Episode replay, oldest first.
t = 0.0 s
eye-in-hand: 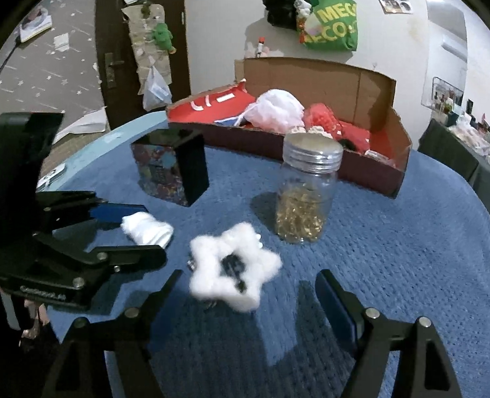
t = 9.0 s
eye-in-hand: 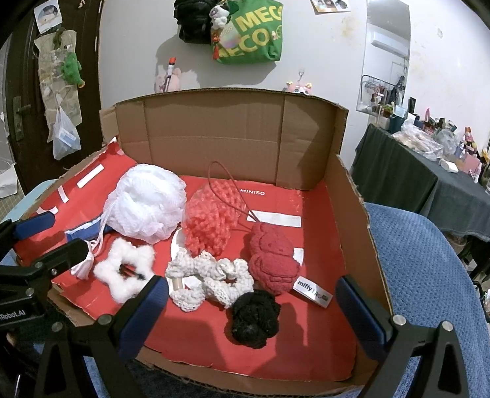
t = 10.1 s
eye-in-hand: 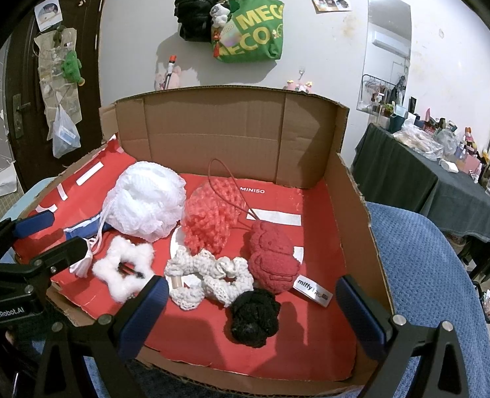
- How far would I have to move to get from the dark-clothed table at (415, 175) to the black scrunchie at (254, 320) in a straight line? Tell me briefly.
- Around 28.8 in.
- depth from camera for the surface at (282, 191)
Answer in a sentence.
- Its depth is about 11.2 in.
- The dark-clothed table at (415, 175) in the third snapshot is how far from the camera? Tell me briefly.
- 20.2 in or so.
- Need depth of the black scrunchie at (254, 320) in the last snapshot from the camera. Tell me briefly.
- Estimated at 4.3 in.
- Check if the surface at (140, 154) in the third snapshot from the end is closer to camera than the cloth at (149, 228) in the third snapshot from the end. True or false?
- False
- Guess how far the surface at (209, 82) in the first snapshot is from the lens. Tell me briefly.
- Somewhere near 57.3 in.
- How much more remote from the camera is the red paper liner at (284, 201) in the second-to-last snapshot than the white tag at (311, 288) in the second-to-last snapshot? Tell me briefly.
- Roughly 4.9 in farther from the camera.
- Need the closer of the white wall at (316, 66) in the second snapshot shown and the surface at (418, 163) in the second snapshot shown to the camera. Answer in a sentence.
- The surface at (418, 163) in the second snapshot shown is nearer.
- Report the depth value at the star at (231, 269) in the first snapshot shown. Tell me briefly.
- 5.0 in or so.
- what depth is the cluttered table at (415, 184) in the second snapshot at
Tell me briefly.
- 20.1 in.
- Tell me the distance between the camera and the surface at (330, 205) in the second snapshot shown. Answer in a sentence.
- I'd estimate 8.6 in.
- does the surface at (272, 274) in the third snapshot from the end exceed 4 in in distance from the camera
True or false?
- True
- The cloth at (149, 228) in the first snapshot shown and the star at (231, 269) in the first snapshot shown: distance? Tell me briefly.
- About 2.9 in, straight-line.
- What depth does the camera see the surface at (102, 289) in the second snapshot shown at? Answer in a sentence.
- That's 5.5 in.
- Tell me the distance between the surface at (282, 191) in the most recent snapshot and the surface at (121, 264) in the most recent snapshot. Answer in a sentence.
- I get 8.8 in.
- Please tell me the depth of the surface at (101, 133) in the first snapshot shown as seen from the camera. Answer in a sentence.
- It's about 37.6 in away.
